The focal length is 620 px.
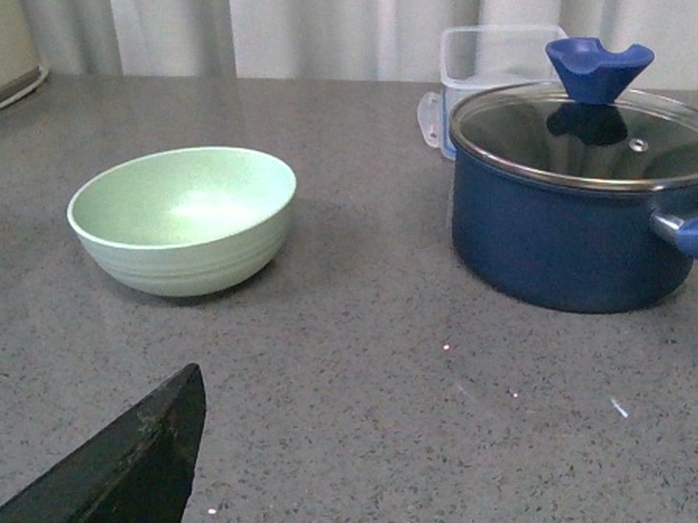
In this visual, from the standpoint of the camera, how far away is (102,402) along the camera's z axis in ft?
1.066

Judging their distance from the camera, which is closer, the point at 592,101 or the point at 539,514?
the point at 539,514

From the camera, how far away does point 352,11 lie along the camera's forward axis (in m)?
0.759

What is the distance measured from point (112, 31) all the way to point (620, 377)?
75.8cm

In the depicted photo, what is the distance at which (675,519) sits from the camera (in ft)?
0.813

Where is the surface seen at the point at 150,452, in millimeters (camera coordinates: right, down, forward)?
(-26, 25, 83)

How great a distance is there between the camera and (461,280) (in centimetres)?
39.9

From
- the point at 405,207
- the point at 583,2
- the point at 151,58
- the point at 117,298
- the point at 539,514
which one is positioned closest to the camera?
the point at 539,514

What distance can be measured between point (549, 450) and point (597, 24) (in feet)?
1.978

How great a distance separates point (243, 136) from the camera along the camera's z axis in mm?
633

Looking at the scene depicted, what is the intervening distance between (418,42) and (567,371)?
1.751 ft

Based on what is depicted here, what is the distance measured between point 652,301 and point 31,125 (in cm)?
62.9

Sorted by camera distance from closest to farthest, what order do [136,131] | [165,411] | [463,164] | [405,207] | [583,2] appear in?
[165,411] < [463,164] < [405,207] < [136,131] < [583,2]

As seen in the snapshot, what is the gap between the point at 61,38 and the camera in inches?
32.30

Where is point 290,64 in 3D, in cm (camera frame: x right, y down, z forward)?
(-7.4, -25.2, 79.2)

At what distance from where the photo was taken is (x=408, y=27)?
737mm

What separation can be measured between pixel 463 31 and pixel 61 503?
71.4cm

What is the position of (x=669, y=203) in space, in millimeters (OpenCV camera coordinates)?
(169, -31, 314)

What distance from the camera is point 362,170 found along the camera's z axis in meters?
0.552

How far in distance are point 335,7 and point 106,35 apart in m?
0.304

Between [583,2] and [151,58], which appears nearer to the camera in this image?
[583,2]

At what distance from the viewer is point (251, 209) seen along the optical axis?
44.9cm
